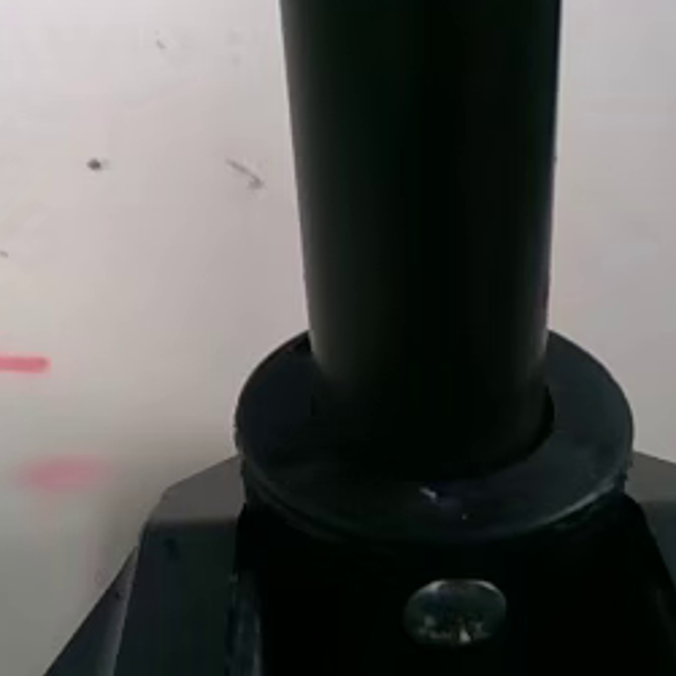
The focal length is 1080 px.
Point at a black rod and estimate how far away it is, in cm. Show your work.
Position in the image: (439, 277)
Edge pixels: (293, 101), (552, 101)
Apparent size = 552 - 293 = 259 px
Physical size: about 1.5 cm
Depth = focal length * physical size / apparent size = 1080 * 1.5 / 259 = 6.3 cm
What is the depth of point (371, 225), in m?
0.065
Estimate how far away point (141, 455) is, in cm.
11.1
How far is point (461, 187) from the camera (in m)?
0.063
